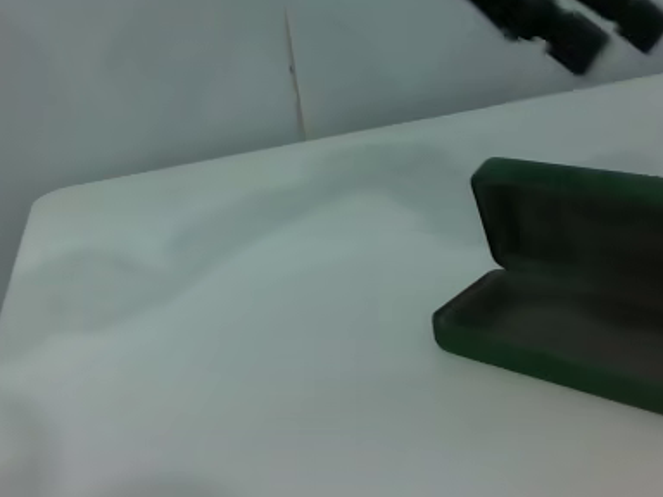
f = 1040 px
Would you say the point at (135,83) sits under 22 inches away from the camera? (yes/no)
no
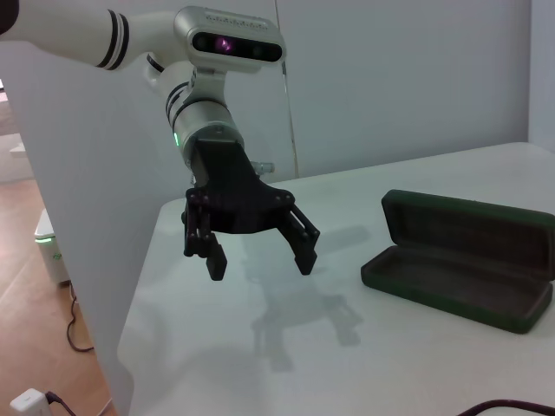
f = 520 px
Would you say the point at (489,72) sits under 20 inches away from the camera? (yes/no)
no
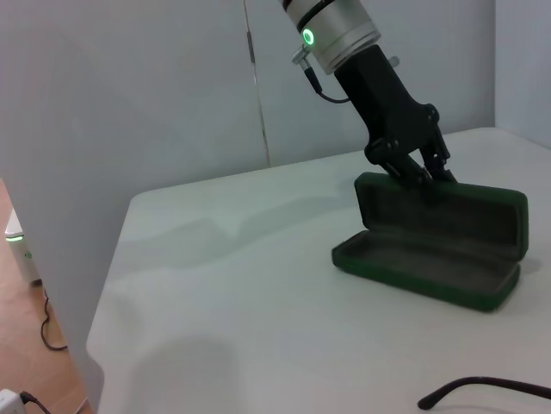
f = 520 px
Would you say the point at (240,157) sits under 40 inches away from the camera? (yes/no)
yes
